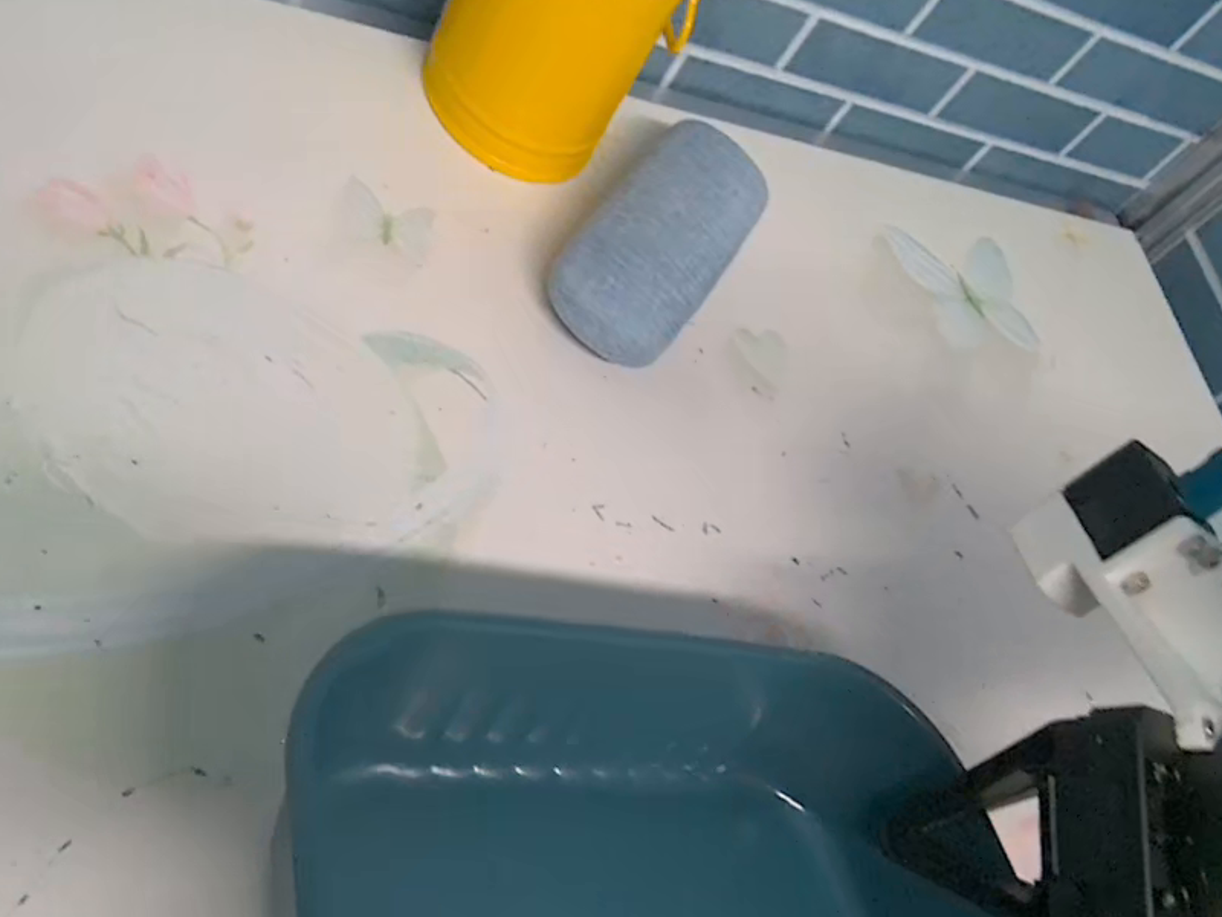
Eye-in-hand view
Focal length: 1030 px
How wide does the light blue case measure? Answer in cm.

Approximately 6.3 cm

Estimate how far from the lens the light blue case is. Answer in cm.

Approximately 45.0 cm

